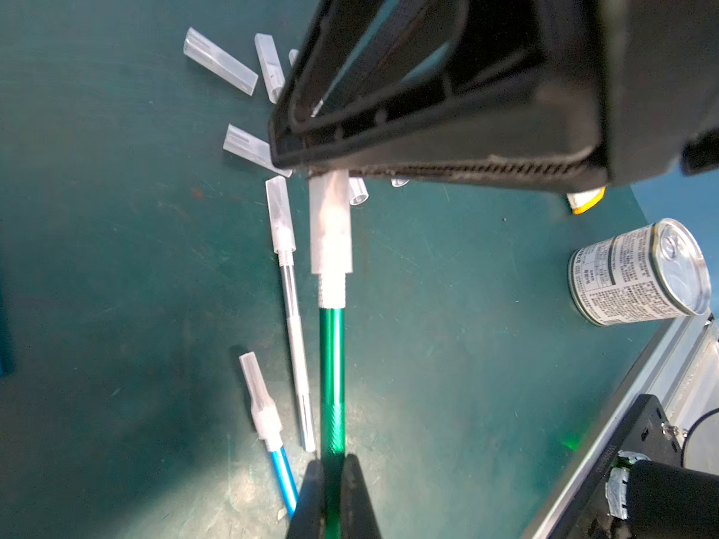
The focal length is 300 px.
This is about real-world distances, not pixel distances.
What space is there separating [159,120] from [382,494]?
0.227m

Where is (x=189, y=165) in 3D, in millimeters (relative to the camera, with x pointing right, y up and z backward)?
(-90, 51, -154)

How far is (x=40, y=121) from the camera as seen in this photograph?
4.97 inches

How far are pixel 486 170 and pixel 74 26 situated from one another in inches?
7.99

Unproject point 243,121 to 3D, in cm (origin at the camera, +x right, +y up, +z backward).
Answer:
(-6.8, 8.0, -17.3)

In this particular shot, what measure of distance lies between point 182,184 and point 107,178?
3.2cm

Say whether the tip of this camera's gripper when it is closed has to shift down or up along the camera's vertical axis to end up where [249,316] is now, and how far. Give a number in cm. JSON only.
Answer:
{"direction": "up", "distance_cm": 3.2}

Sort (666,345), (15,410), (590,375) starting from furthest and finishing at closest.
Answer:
(666,345)
(590,375)
(15,410)

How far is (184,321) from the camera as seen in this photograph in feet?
0.454

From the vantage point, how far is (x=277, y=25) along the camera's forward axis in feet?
0.646

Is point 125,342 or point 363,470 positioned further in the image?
point 363,470

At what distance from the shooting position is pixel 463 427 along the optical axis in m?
0.205

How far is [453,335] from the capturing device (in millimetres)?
216

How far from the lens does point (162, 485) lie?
12.2cm

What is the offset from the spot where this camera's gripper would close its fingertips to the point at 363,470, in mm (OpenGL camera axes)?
(11, -52, -75)

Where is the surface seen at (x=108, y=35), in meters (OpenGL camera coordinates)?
(-0.128, 0.112, -0.147)

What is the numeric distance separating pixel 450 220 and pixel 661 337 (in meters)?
0.294

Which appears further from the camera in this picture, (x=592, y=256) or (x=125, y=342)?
(x=592, y=256)

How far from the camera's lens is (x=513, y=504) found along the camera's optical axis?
21.4 centimetres

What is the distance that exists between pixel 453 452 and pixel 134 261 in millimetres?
213

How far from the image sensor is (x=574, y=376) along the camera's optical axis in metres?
0.271

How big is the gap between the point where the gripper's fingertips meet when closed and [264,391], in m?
0.066

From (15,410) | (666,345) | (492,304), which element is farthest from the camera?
(666,345)

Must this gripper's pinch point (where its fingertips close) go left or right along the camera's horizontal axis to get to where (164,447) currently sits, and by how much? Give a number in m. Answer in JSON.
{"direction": "left", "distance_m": 0.079}

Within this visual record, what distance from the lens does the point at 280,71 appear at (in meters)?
0.186

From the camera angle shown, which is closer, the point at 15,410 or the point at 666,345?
the point at 15,410

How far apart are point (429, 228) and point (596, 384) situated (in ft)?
0.682
